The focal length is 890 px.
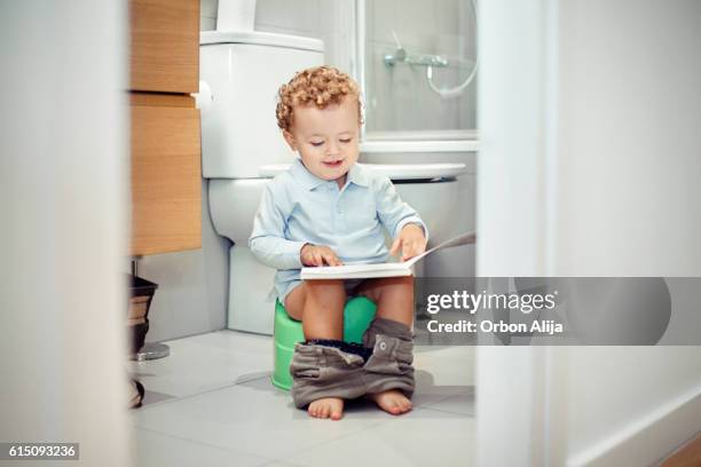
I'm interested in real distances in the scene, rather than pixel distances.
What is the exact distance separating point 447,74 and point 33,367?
2373 millimetres

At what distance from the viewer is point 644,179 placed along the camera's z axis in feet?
4.18

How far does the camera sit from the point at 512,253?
3.12 ft

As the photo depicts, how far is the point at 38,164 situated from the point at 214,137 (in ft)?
4.88

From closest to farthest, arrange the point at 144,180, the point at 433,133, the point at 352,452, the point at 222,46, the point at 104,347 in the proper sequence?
the point at 104,347 → the point at 352,452 → the point at 144,180 → the point at 222,46 → the point at 433,133

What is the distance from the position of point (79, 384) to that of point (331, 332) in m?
0.89

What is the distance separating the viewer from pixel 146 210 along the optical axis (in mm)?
1621

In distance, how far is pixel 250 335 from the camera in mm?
2225

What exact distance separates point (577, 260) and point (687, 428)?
50 cm

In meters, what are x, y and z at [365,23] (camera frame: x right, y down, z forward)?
(0.05, -0.64, 2.72)

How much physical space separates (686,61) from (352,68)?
141cm

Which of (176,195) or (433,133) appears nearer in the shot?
(176,195)

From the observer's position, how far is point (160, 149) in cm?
163

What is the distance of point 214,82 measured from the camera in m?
2.15

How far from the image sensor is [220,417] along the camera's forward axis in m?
1.51

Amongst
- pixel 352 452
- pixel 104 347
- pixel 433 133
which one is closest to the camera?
pixel 104 347

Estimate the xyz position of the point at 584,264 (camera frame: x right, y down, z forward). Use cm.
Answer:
(29, 4, 110)

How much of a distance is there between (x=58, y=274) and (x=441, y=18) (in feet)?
7.92

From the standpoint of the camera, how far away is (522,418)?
3.16 ft

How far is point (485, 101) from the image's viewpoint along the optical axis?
3.10ft

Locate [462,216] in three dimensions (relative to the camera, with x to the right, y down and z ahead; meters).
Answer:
(0.28, -0.04, 2.28)

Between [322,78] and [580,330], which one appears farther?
[322,78]
